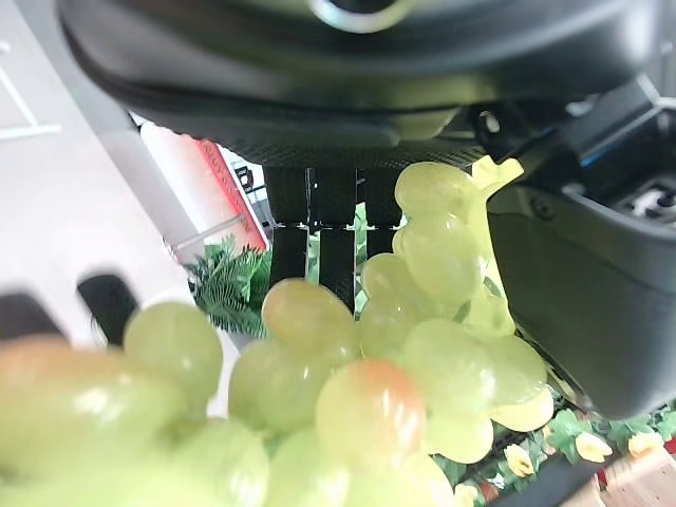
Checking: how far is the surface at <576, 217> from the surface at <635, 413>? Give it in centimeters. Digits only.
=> 4.4
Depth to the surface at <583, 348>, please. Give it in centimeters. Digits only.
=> 6.4
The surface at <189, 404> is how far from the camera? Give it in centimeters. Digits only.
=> 6.9
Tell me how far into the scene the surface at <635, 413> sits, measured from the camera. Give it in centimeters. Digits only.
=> 6.3
